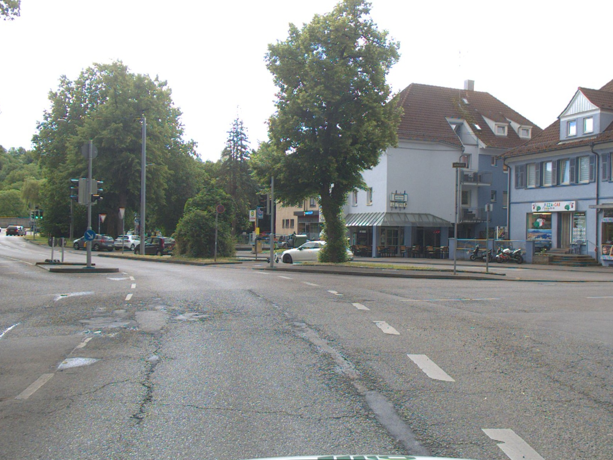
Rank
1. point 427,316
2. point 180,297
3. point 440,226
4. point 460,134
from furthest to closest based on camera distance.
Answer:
point 460,134 > point 440,226 > point 180,297 > point 427,316

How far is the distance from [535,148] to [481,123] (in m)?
11.0

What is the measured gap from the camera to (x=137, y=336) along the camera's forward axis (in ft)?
31.3

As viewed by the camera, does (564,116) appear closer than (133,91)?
Yes

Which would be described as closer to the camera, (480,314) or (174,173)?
(480,314)

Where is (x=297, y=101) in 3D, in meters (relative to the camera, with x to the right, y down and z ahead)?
(-0.38, -5.47, 27.66)

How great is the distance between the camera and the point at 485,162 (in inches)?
2013

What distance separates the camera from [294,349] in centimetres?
823

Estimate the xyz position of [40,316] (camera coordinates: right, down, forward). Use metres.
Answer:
(-5.00, 1.56, 11.90)

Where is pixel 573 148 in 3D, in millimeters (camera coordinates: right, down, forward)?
(17053, -4973, 38797)

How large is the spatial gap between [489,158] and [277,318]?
4372 centimetres

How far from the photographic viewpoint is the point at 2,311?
41.7ft

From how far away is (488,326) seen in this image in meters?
10.6

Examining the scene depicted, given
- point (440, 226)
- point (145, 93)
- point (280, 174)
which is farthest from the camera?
point (145, 93)

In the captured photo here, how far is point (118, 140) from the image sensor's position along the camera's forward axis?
62116 mm

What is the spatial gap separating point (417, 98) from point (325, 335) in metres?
46.4

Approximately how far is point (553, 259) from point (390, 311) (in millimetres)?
28531

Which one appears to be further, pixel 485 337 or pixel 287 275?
pixel 287 275

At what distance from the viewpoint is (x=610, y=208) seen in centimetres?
3661

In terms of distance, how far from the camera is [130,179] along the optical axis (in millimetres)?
64290

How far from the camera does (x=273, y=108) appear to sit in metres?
27.2

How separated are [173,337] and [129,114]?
57250mm

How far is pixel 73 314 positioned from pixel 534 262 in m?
32.6
